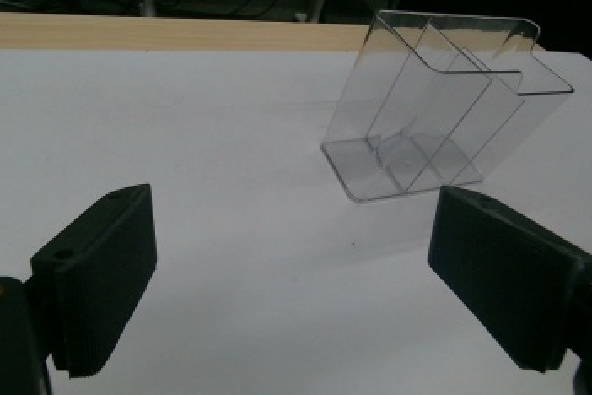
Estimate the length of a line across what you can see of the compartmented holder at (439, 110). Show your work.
Real size ≈ 13.5 cm
Edges: (338, 104), (549, 116)
Apparent size = √((549 − 338)² + (116 − 104)²) = 211 px
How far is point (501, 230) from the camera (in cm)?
8.1
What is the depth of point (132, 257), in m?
0.086
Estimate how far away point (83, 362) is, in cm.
7.0
